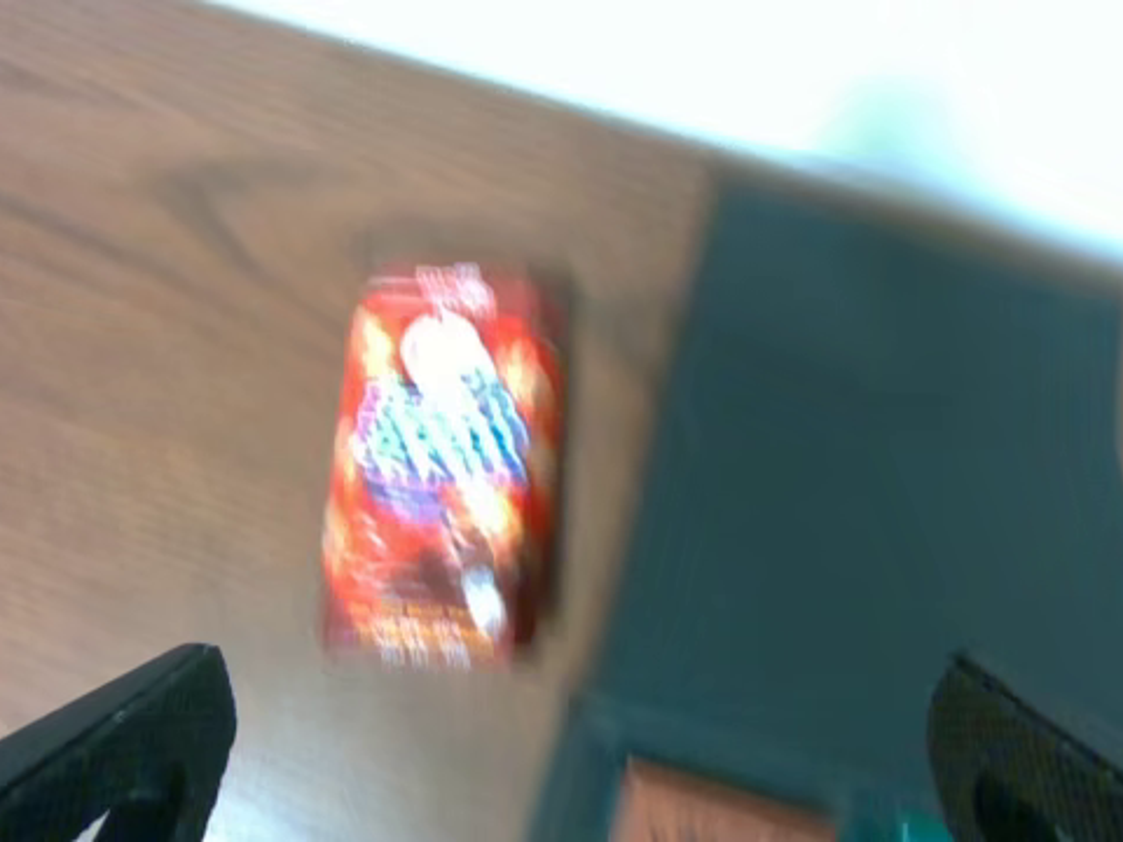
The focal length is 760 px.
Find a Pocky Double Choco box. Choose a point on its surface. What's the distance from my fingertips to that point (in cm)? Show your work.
Where the fingertips would meet: pixel (566, 690), depth ~ 9.5 cm
Pocky Double Choco box: pixel (441, 513), depth ~ 26.8 cm
Forward = object depth - fingertip depth = 26.8 - 9.5 = 17.3 cm
Right of the fingertips ~ -4.6 cm
Down from the fingertips ~ -0.1 cm
Total distance = sqrt(forward**2 + right**2 + down**2) = sqrt(17.3**2 + (-4.6)**2 + (-0.1)**2) = 17.9 cm
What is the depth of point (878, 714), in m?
0.297
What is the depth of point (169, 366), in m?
0.319
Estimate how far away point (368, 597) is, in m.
0.260
